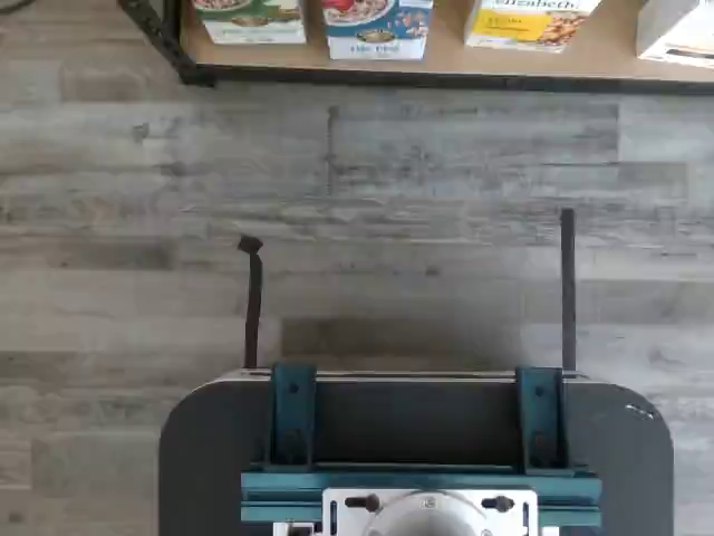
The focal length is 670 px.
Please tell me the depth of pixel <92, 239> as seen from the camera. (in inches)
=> From the lens, pixel <92, 239> is about 39.5 inches away.
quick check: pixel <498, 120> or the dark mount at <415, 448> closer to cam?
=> In this photo, of pixel <498, 120> and the dark mount at <415, 448>, the one closer to the camera is the dark mount at <415, 448>.
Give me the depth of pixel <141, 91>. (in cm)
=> Pixel <141, 91> has a depth from the camera of 100.6 centimetres.
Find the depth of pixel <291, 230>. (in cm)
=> Along the camera's viewing axis, pixel <291, 230> is 99.5 centimetres out.
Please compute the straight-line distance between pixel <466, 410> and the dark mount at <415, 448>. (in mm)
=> The straight-line distance between pixel <466, 410> and the dark mount at <415, 448> is 63 millimetres.
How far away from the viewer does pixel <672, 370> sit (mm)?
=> Along the camera's viewing axis, pixel <672, 370> is 979 millimetres out.
